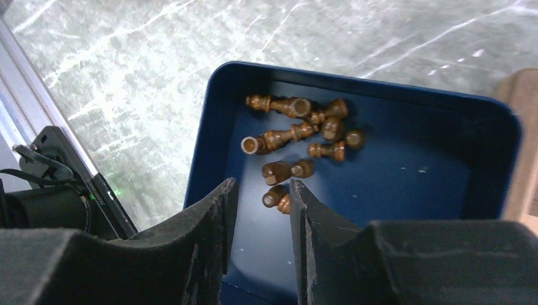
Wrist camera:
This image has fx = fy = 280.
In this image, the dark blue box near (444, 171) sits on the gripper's right.
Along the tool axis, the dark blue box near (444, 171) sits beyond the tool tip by 3 cm.
